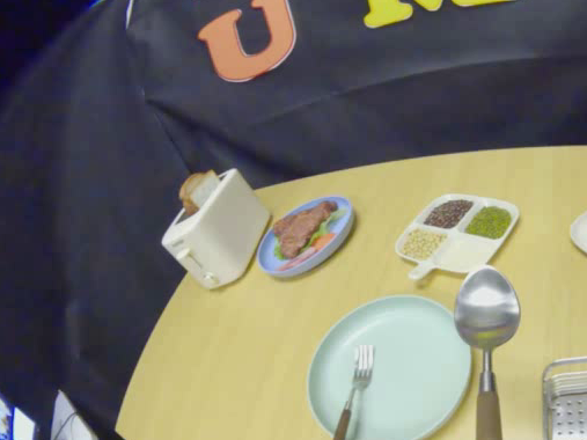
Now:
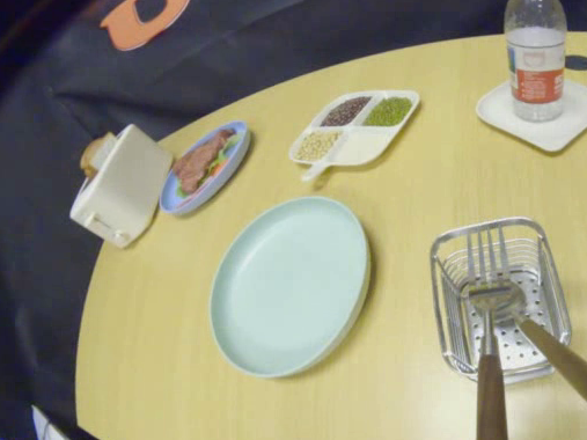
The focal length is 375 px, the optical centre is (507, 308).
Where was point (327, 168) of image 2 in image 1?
[431, 270]
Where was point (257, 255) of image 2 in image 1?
[359, 337]
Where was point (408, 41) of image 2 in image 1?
[503, 141]
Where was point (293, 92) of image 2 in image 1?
[394, 176]
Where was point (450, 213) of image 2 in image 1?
[544, 332]
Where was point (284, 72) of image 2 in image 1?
[383, 152]
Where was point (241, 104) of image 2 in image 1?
[342, 176]
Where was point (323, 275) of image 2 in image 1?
[425, 369]
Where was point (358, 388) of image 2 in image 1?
out of view
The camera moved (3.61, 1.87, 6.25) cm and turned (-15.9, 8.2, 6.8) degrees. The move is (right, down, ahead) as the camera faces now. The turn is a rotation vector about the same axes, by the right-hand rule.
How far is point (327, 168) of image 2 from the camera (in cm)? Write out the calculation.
Same point in image 1: (431, 270)
Lens distortion: too large to triangulate
Estimated depth ≈ 41.1 cm
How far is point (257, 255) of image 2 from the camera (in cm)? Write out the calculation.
Same point in image 1: (359, 337)
Lens distortion: too large to triangulate
Estimated depth ≈ 36.3 cm
